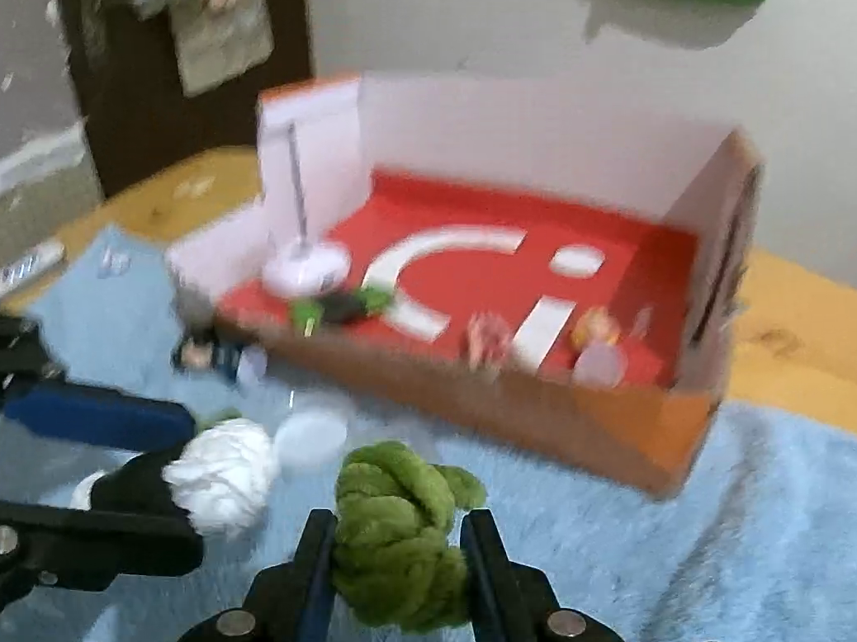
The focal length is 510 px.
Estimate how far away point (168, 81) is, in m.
1.019
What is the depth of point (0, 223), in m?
0.774
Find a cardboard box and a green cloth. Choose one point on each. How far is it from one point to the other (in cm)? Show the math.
Cardboard box: pixel (563, 143), depth ≈ 29.9 cm
Green cloth: pixel (398, 571), depth ≈ 9.7 cm
Offset across the image ≈ 23.3 cm
Depth offset = 29.9 - 9.7 = 20.2 cm
Distance = √(offset across the image² + depth offset²) = √(23.3² + 20.2²) = 30.8 cm
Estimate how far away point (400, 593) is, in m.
0.096
